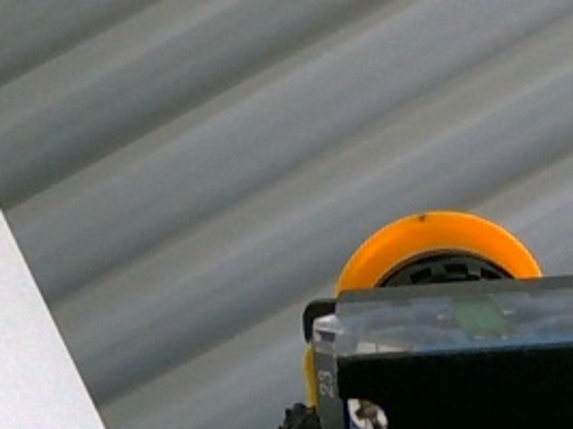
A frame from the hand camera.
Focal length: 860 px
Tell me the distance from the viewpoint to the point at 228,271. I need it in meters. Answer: I'd estimate 0.954 m.
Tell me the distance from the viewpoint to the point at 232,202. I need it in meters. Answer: I'd estimate 0.965 m.
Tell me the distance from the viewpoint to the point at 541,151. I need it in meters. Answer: I'd estimate 0.931 m.
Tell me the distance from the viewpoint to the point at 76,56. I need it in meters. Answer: I'd estimate 1.004 m.
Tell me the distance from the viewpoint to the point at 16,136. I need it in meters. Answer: I'd estimate 1.000 m.
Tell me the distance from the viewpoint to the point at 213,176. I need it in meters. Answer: I'd estimate 0.968 m.
